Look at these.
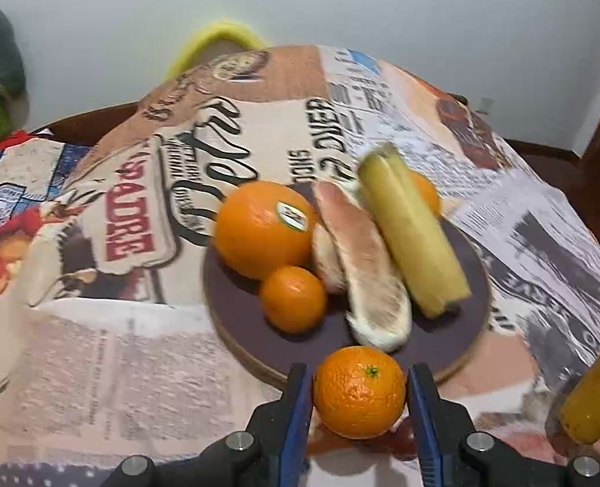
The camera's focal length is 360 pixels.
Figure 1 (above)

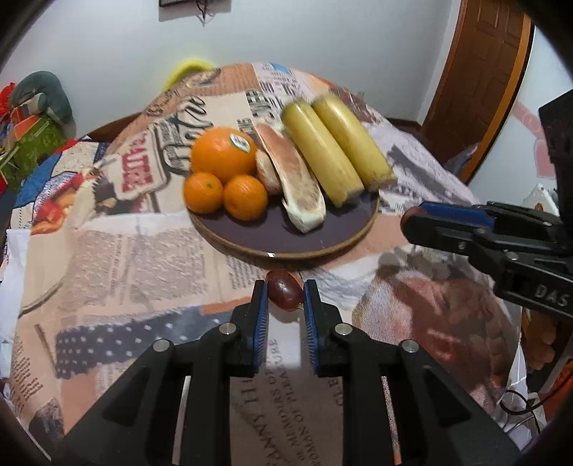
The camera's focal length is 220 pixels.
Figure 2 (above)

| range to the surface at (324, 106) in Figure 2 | 189 millimetres |
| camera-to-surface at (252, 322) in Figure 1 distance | 203 millimetres |
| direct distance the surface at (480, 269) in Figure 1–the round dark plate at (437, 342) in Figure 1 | 74 millimetres |
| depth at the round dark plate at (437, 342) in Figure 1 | 194 millimetres |
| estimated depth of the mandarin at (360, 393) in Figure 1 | 104 millimetres |
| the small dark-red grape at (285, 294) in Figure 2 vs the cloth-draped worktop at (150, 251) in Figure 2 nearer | the small dark-red grape |
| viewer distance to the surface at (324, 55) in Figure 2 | 1145 millimetres |
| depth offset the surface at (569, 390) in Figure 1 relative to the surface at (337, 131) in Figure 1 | -247 millimetres |
